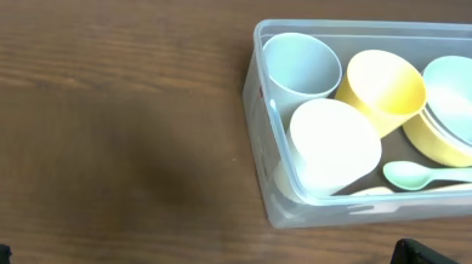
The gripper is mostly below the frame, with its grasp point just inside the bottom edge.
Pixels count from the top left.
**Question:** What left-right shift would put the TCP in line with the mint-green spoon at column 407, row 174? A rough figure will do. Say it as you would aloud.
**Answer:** Right two hundred nineteen millimetres.

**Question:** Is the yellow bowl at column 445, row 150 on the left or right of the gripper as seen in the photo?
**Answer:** Right.

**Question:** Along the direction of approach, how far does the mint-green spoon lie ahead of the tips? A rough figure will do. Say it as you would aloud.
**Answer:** Two hundred sixty-seven millimetres.

